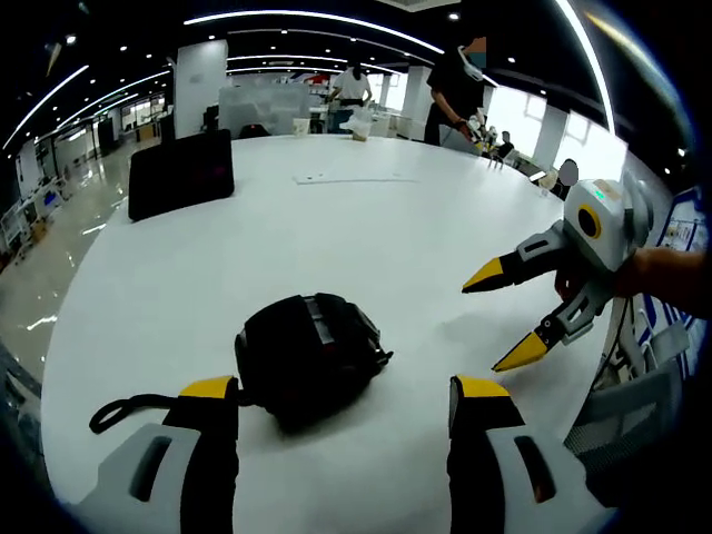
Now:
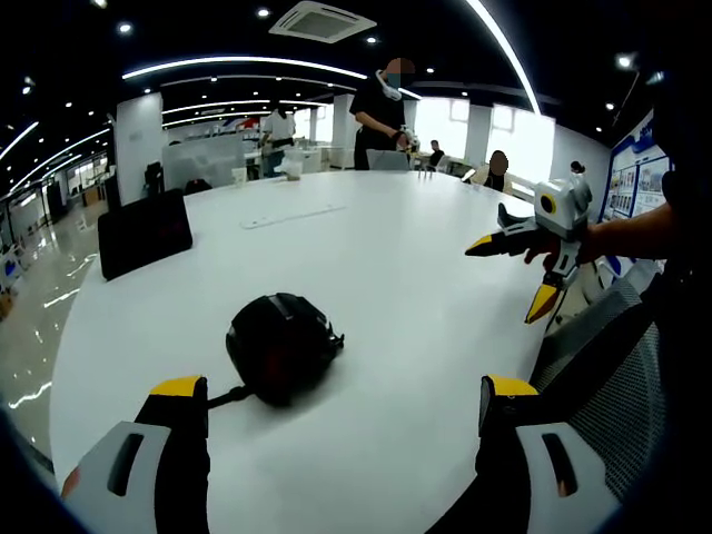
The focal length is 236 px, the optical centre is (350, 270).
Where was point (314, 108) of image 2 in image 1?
[387, 74]
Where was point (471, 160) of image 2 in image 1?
[539, 161]
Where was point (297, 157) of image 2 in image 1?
[366, 117]
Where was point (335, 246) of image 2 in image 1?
[396, 223]
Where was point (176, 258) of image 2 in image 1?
[212, 205]
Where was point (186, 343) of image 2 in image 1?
[199, 311]
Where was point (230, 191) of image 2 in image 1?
[288, 141]
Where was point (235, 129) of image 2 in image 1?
[303, 83]
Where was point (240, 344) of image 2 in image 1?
[249, 353]
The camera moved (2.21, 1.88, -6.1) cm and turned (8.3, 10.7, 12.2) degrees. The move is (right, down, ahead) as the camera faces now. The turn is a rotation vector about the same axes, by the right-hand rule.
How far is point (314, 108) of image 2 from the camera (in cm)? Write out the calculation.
Same point in image 1: (387, 74)
Lens distortion: too large to triangulate
Estimated depth ≈ 569.3 cm
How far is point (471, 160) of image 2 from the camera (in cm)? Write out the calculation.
Same point in image 1: (539, 161)
Lens distortion: too large to triangulate
Estimated depth ≈ 437.1 cm
